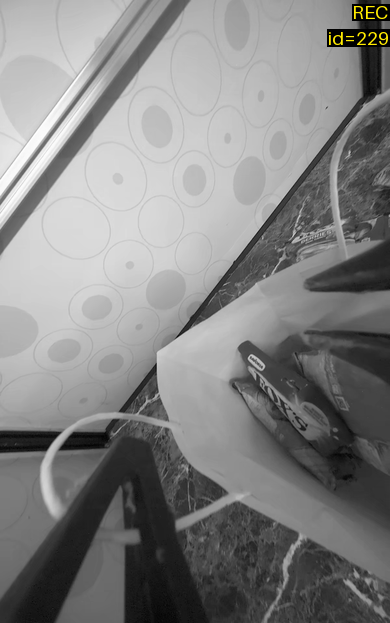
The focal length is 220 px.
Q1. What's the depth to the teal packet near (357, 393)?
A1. Approximately 186 millimeters.

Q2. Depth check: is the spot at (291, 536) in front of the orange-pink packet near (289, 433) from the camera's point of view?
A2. No.

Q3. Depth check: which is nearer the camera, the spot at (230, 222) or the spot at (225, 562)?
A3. The spot at (225, 562).

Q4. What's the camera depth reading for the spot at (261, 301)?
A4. Approximately 236 millimeters.

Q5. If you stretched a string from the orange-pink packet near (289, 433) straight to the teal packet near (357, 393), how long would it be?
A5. Approximately 102 millimeters.

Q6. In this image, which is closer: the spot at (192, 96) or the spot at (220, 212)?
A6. The spot at (192, 96).

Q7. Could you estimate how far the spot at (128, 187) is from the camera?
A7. Approximately 403 millimeters.

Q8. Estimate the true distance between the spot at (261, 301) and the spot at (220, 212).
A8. Approximately 381 millimeters.

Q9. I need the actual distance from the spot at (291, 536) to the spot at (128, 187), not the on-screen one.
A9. Approximately 606 millimeters.

